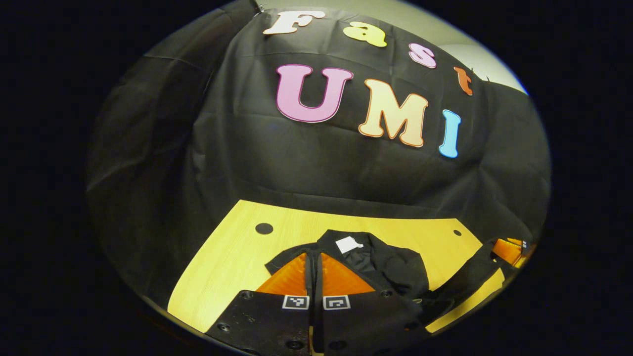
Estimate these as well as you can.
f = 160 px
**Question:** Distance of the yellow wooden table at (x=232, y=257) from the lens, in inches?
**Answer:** The camera is 11.1 inches from the yellow wooden table at (x=232, y=257).

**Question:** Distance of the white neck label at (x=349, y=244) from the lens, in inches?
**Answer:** The camera is 14.6 inches from the white neck label at (x=349, y=244).

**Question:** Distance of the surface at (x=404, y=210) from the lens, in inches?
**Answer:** The camera is 29.3 inches from the surface at (x=404, y=210).

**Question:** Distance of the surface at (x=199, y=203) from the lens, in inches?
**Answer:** The camera is 24.0 inches from the surface at (x=199, y=203).

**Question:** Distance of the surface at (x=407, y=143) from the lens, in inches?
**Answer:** The camera is 22.9 inches from the surface at (x=407, y=143).

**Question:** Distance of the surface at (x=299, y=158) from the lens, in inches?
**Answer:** The camera is 24.7 inches from the surface at (x=299, y=158).

